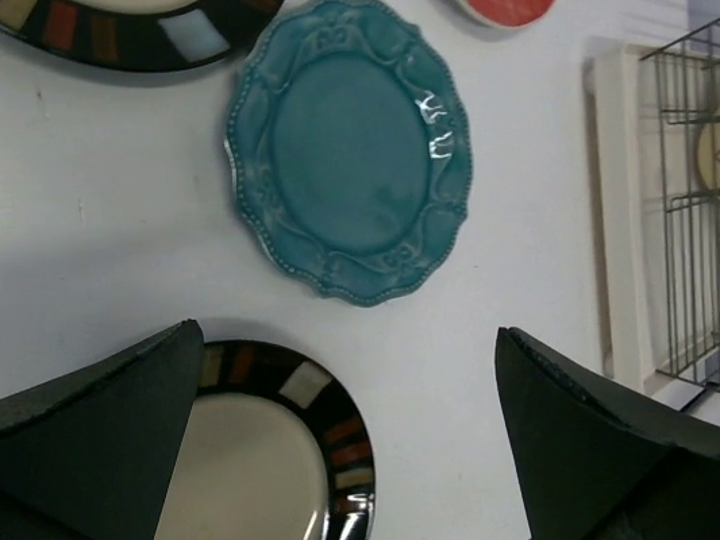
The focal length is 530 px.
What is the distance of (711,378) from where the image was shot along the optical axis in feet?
2.576

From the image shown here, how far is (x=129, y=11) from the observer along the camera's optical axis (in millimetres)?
272

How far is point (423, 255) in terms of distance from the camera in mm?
393

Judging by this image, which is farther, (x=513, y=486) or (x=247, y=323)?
(x=513, y=486)

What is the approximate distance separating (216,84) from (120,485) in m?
0.263

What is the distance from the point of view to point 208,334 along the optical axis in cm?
31.6

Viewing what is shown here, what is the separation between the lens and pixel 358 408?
0.355 metres

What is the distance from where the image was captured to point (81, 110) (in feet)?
0.890

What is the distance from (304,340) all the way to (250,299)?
0.050 meters

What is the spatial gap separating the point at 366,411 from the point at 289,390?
8.2 centimetres

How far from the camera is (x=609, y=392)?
9.4 centimetres

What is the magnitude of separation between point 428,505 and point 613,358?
0.941ft

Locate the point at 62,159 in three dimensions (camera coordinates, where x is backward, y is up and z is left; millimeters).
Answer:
(-267, 55, 150)

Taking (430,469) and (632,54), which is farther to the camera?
(632,54)

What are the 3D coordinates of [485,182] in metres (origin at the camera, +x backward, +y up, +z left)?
(-0.463, 0.076, -0.110)

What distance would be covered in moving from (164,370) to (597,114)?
1.782 ft

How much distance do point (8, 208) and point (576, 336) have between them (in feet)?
1.695

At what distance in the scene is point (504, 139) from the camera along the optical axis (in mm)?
478

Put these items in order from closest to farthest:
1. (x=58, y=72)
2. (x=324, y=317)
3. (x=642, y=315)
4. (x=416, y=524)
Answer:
(x=58, y=72)
(x=324, y=317)
(x=416, y=524)
(x=642, y=315)

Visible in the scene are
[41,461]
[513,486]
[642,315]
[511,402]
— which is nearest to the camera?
[41,461]

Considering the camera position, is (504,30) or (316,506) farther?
(504,30)

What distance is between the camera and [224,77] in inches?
12.49

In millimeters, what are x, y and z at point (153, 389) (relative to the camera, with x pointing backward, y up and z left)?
(-118, -27, 46)
